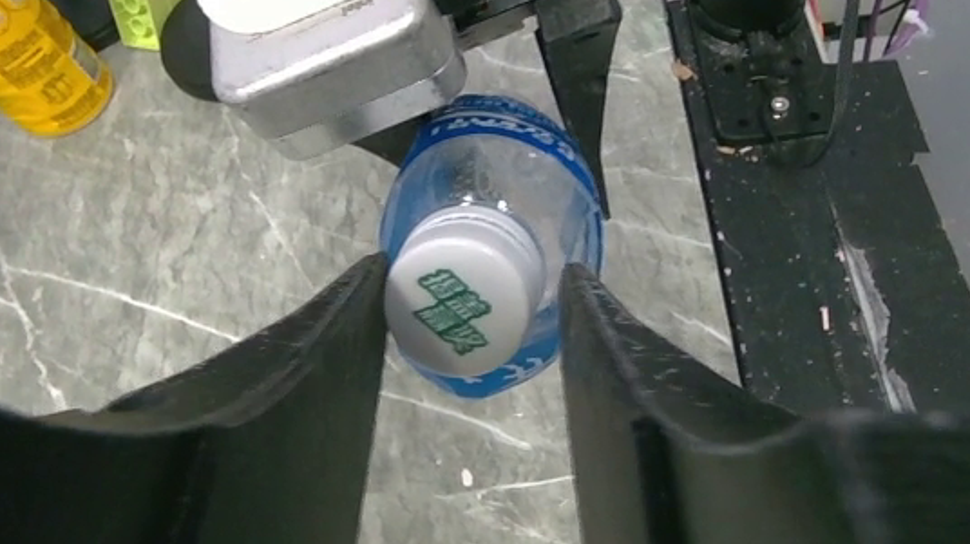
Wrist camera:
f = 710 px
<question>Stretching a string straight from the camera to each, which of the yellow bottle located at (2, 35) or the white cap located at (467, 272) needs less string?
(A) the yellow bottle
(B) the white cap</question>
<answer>(B)</answer>
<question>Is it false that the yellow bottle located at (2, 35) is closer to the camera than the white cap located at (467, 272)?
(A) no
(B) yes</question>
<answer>(B)</answer>
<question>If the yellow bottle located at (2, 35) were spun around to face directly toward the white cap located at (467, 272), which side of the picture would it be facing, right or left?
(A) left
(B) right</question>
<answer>(B)</answer>
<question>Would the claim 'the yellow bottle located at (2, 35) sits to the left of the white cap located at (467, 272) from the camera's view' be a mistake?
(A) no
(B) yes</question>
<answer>(A)</answer>
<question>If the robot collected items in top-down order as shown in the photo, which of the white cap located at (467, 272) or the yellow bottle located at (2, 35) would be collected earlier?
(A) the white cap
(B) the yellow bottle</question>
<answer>(B)</answer>
